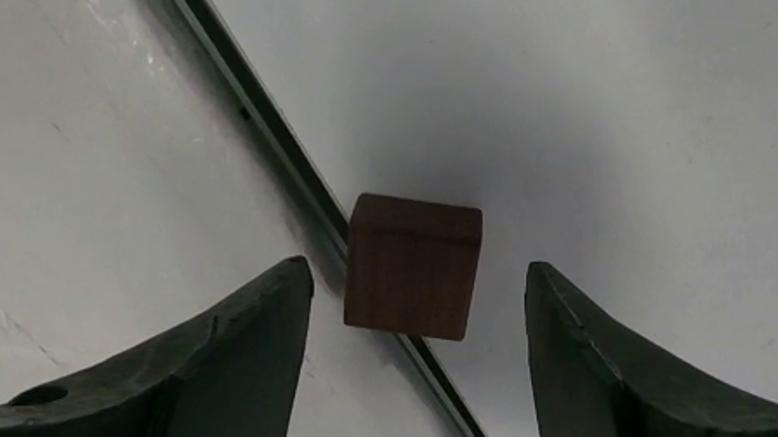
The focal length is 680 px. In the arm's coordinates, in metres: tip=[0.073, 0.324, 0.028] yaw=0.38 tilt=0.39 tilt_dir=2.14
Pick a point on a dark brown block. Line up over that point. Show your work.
Dark brown block: pixel (412, 248)
Going straight down, the gripper lands at: (417, 266)
Error right in the picture ≈ 0.000 m
Error up in the picture ≈ 0.004 m
Picture right, in the arm's axes = (cos(yaw), sin(yaw)) = (cos(0.38), sin(0.38)) = (0.929, 0.371)
Picture up, in the arm's axes = (-sin(yaw), cos(yaw)) = (-0.371, 0.929)
Move = error right × picture right + error up × picture up = 0.000 × (0.929, 0.371) + 0.004 × (-0.371, 0.929) = (-0.001, 0.004) m
Target = tip + move = (0.073, 0.324) + (-0.001, 0.004) = (0.072, 0.328) m
Length of the move = √((-0.001)² + 0.004²) = 0.004 m
Lined up already (within 0.02 m)? 0.004 < 0.02, so yes
